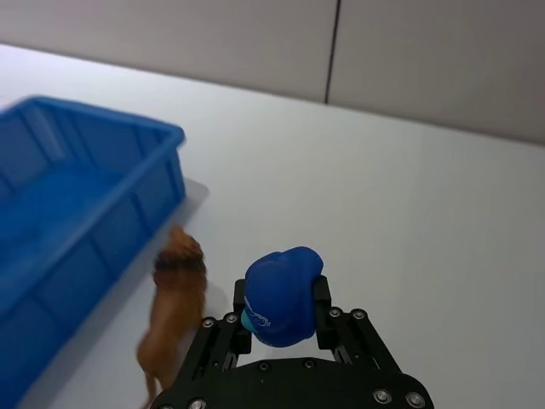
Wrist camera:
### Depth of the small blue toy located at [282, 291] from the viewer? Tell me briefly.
The small blue toy located at [282, 291] sits about 15.0 centimeters away.

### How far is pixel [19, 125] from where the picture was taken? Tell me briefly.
Close to 31.8 centimeters.

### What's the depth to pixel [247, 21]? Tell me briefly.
44.2 centimeters.

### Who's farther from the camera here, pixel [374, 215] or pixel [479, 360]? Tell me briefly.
I'd go with pixel [374, 215].

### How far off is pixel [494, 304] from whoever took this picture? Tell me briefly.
Looks like 25.3 centimeters.

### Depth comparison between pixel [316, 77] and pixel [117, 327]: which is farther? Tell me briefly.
Pixel [316, 77] lies farther out.

